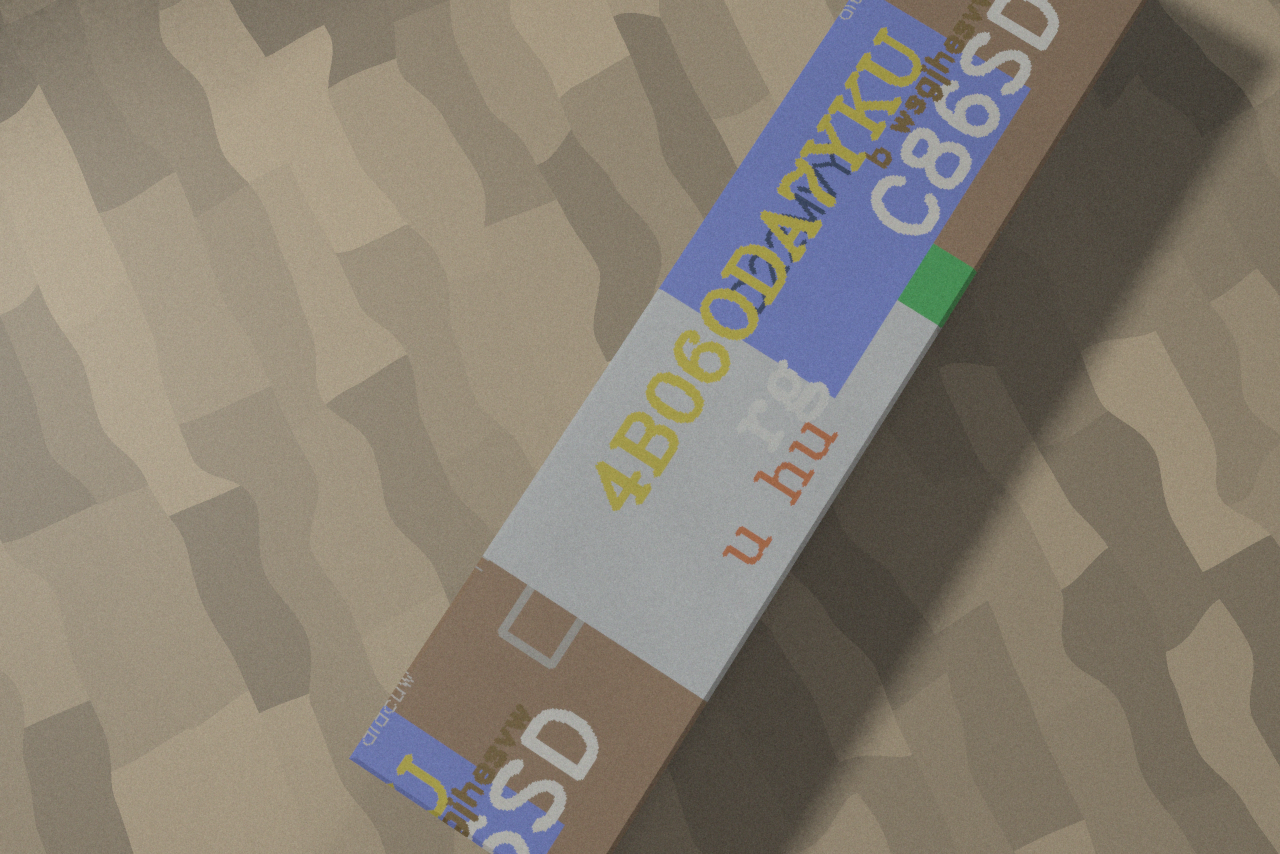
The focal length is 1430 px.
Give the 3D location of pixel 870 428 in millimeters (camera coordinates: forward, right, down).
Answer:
(221, 36, 0)

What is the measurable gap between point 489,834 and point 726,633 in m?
0.046

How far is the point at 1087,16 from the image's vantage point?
0.231 meters

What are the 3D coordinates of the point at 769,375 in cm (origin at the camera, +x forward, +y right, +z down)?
(22.2, 2.0, -0.8)

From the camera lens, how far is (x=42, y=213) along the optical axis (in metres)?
0.274

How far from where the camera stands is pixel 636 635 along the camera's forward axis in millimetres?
216

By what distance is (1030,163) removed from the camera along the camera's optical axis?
227 mm

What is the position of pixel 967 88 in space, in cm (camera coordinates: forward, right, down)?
(22.9, 5.2, -5.4)

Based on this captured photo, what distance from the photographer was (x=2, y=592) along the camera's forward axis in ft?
0.865

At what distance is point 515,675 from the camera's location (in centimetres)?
21.5

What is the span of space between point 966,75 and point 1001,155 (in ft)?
0.047

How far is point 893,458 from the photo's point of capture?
268 millimetres

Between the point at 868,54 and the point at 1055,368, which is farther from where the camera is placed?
the point at 1055,368

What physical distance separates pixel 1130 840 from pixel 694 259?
133 mm

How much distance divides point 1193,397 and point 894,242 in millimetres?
82

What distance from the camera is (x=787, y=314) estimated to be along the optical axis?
223mm

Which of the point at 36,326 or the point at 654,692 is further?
the point at 36,326

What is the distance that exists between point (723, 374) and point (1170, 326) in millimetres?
102

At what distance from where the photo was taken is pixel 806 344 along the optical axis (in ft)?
0.731
